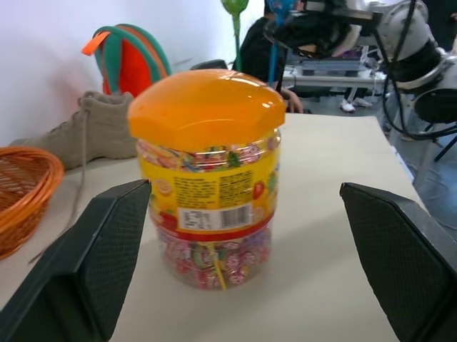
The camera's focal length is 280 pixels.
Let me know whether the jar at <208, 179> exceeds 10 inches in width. No.
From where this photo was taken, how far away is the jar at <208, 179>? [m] 0.223 meters.
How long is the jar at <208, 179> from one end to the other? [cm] 21.4 centimeters.
